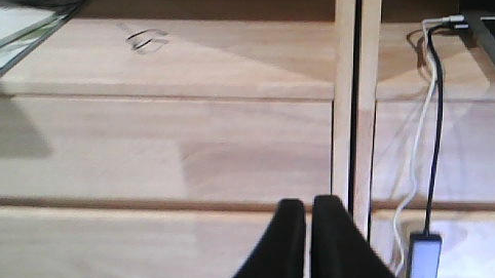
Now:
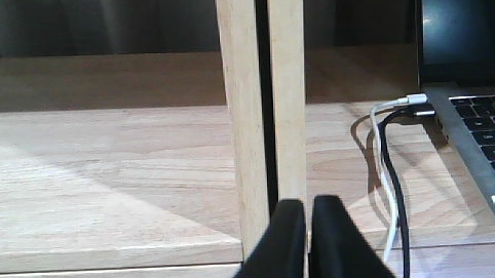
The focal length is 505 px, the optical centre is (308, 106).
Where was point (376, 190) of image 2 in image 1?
[422, 67]
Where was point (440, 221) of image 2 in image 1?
[465, 81]
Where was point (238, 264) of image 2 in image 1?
[330, 102]
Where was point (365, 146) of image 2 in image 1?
[416, 45]
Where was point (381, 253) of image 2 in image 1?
[424, 101]
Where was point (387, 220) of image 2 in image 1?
[429, 80]
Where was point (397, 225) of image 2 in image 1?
[436, 82]
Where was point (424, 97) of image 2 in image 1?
[462, 17]
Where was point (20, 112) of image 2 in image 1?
[172, 20]
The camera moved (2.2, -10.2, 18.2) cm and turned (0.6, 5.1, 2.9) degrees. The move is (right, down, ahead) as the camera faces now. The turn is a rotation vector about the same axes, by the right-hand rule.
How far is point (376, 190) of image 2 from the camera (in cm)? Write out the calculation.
In image 1: (422, 67)
Lens distortion: small
With the camera's turn undone = (422, 67) rotated by (-0.6, -5.1, -2.9) degrees = (374, 68)
Shift in y = 68 − 190 = -122 px
Pixels from centre = 68 − 106 = -38 px
Depth = (focal length × move down − pixels from centre × move ahead) / shift = (505 × (-10.2) − (-38) × 18.2) / (-122) = (-5151 − (-691.6)) / (-122) = -4459.4 / (-122) = 36.6 cm
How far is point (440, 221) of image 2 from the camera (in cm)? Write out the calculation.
In image 1: (465, 81)
Lens distortion: small
With the camera's turn undone = (465, 81) rotated by (-0.6, -5.1, -2.9) degrees = (416, 80)
Shift in y = 80 − 221 = -141 px
Pixels from centre = 80 − 106 = -26 px
Depth = (focal length × move down − pixels from centre × move ahead) / shift = (505 × (-10.2) − (-26) × 18.2) / (-141) = (-5151 − (-473.2)) / (-141) = -4677.8 / (-141) = 33.2 cm
